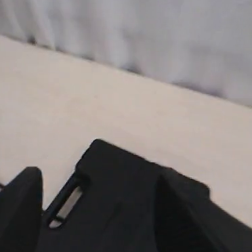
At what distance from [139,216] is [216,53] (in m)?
0.35

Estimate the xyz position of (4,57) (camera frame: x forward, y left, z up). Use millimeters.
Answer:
(826, 311, 176)

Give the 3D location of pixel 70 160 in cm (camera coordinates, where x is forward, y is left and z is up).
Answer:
(62.9, 10.5, -6.5)

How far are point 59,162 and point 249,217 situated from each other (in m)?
0.33

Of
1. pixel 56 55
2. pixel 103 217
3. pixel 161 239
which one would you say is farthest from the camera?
pixel 56 55

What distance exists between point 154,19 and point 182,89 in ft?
0.58

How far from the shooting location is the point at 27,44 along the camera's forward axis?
85.8 centimetres

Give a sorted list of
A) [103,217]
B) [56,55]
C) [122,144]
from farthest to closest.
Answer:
[56,55] > [122,144] > [103,217]

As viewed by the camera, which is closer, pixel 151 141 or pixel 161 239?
pixel 161 239

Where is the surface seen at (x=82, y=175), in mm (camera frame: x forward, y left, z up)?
(545, 71, -80)

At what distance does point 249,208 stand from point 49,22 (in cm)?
57.2

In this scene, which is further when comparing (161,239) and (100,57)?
(100,57)

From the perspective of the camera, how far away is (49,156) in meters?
0.63

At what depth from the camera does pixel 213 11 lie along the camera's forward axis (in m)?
0.60

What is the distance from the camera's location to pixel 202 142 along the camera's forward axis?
66.7cm

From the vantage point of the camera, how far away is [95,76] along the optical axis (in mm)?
789

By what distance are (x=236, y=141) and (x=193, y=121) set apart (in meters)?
0.09

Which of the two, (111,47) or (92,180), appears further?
(111,47)

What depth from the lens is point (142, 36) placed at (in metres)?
0.70

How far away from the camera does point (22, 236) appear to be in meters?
0.09

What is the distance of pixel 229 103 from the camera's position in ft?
2.42

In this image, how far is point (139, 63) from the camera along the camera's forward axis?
76.6 cm

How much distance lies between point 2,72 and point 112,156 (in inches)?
15.55
